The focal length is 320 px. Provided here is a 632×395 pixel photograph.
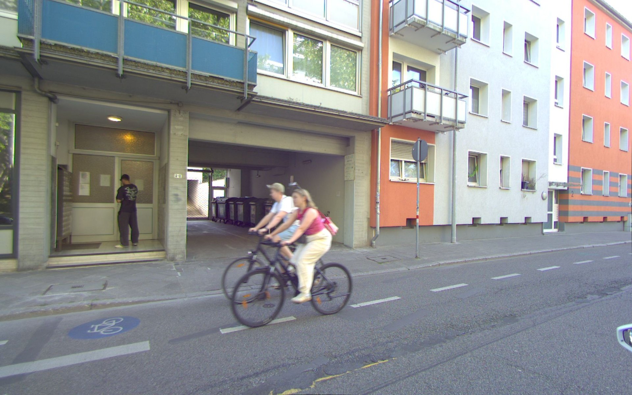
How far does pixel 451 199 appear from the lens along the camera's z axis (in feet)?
38.9

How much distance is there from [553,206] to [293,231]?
17.8 meters

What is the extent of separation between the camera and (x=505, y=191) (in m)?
14.0

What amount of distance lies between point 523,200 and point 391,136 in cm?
828

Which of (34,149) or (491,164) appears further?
(491,164)

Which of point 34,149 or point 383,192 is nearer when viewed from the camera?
point 34,149

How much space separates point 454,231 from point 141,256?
10651mm

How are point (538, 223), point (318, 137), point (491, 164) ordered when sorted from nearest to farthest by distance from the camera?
1. point (318, 137)
2. point (491, 164)
3. point (538, 223)

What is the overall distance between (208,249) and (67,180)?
161 inches

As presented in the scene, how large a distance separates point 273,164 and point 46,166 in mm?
9181

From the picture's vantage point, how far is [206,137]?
27.3ft

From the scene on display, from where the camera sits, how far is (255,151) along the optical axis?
13804 millimetres

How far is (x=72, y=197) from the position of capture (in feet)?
28.0

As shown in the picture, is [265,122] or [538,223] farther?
[538,223]

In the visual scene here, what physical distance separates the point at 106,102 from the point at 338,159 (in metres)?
6.64

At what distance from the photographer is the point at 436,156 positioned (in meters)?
11.8

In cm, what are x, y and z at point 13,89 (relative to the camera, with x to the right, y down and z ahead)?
(-573, -199, 608)

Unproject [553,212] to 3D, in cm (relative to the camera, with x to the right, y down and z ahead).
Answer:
(1235, 64, 1706)

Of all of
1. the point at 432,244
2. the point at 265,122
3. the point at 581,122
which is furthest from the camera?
the point at 581,122

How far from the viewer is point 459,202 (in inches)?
491

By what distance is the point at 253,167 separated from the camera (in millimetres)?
16440

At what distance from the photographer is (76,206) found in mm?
8557

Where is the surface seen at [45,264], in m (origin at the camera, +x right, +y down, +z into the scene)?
(-5.49, 1.24, 6.51)
